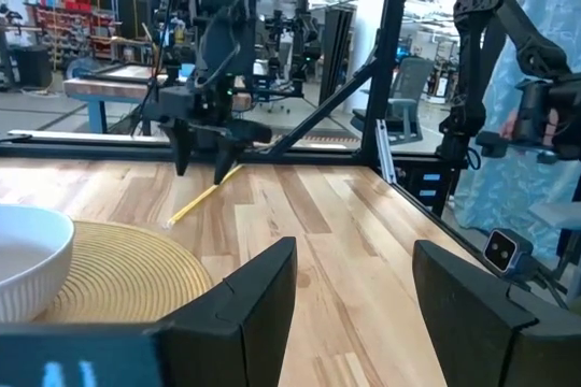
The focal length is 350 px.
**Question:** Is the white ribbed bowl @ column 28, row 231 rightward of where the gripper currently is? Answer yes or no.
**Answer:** No

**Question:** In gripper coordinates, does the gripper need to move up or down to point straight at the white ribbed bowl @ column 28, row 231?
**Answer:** down

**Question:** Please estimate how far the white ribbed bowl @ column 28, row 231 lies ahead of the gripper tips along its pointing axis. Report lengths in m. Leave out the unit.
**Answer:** 0.190

